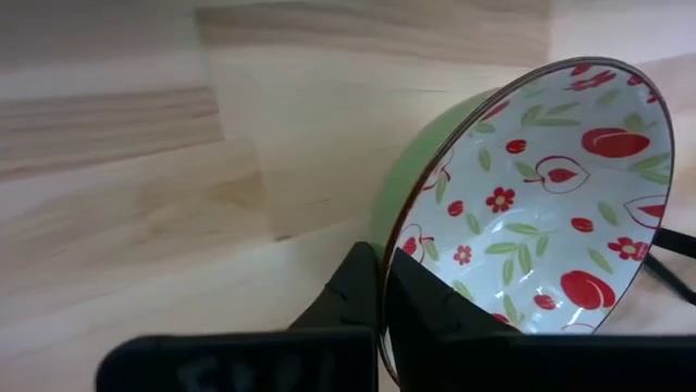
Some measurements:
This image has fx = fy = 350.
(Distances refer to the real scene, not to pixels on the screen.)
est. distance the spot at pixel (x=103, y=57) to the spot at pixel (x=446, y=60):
13 cm
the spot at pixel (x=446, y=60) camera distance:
16 cm
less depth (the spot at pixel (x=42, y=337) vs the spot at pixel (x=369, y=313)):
the spot at pixel (x=369, y=313)
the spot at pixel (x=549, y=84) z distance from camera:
11 cm
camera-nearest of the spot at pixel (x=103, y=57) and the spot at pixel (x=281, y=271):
the spot at pixel (x=103, y=57)
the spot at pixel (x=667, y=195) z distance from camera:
13 cm
